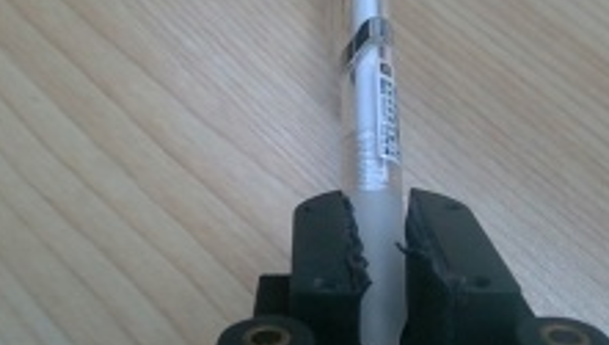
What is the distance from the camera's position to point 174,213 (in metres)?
0.141

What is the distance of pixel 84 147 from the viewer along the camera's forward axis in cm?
15.0

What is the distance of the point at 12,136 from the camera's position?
15.4 centimetres

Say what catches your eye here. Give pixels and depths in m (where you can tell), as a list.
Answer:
- pale wood-grain table (20, 153): 0.152 m
- clear pen (367, 56)

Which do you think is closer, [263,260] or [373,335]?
[373,335]

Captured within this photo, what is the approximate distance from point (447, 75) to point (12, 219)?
11.1 centimetres

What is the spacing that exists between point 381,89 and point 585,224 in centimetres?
6.1

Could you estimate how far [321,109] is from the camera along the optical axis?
0.148m

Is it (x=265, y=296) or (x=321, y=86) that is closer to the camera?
(x=265, y=296)

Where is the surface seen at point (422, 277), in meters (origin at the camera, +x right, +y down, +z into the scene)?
(0.016, 0.014, 0.082)

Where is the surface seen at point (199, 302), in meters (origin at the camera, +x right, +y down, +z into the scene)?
(-0.023, 0.029, 0.132)

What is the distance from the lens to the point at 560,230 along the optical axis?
13.0cm

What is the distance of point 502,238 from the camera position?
131 mm

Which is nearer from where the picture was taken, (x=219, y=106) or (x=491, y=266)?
(x=491, y=266)

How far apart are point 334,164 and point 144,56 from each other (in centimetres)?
5.9

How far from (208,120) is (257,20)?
0.031 meters

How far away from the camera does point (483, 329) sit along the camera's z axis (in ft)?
0.233

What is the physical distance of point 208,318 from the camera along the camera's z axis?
0.130 m
